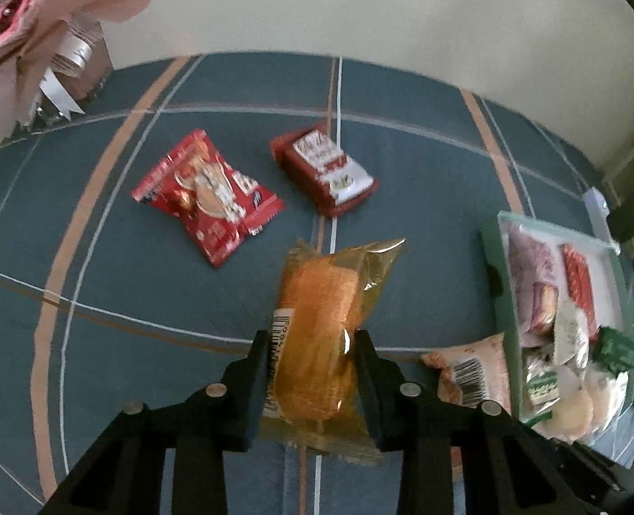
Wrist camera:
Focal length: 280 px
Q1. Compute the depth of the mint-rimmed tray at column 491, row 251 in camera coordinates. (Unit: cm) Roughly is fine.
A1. 20

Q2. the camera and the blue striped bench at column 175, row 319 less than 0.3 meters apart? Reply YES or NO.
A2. YES.

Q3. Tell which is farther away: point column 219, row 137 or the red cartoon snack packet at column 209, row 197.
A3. point column 219, row 137

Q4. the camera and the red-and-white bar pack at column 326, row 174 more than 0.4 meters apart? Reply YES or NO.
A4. NO.

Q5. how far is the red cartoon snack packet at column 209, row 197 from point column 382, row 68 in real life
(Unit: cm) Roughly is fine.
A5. 33

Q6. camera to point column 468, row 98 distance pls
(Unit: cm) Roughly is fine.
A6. 33

